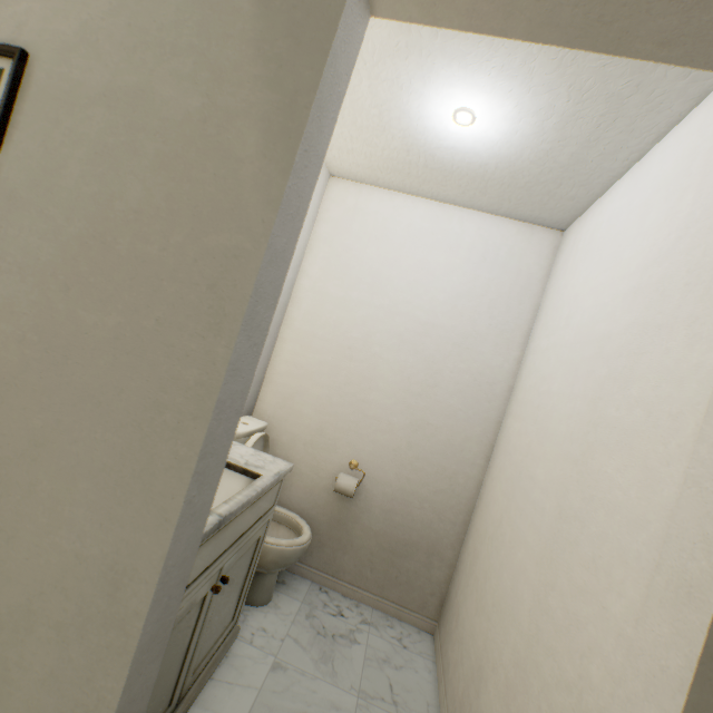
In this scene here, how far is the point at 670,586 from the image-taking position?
57 centimetres

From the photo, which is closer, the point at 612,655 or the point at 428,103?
the point at 612,655

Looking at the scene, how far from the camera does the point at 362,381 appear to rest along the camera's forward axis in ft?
7.38

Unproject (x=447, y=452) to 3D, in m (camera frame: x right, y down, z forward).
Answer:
(0.55, 0.58, 2.15)

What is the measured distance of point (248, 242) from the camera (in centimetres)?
63

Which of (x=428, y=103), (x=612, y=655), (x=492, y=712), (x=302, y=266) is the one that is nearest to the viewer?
(x=612, y=655)

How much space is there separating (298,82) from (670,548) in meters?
1.02

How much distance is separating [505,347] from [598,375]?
3.12ft

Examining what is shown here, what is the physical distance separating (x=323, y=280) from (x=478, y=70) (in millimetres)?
1350

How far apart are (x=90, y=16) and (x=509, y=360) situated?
2.14 meters

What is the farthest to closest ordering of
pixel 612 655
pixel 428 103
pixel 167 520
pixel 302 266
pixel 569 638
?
pixel 302 266
pixel 428 103
pixel 569 638
pixel 612 655
pixel 167 520

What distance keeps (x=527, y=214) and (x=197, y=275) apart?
2011mm

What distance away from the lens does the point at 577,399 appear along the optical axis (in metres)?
1.28

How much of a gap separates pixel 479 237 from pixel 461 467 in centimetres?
140

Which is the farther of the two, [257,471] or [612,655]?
[257,471]

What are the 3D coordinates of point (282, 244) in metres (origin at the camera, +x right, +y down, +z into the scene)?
(-0.14, -0.21, 0.68)

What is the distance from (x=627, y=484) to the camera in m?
0.89

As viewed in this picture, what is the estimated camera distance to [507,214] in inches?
83.5

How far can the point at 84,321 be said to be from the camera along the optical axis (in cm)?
67

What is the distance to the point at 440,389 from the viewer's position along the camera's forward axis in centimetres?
218

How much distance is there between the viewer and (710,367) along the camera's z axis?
75cm

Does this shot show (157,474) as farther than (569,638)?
No

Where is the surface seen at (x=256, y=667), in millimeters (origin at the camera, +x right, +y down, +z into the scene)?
(-433, 1354, 1550)
